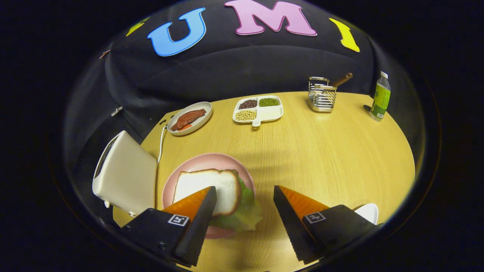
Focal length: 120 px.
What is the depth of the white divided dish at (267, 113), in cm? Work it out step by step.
Real span ≈ 16.0 cm
Edges: (232, 115), (282, 107)
Span in the image = sqrt((282 - 232)^2 + (115 - 107)^2) = 51 px
Distance = focal length * real span / span in the image = 120 * 16.0 / 51 = 37.6 cm
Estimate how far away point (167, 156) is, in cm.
34.2
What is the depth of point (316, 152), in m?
0.237
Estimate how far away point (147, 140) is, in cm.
45.6
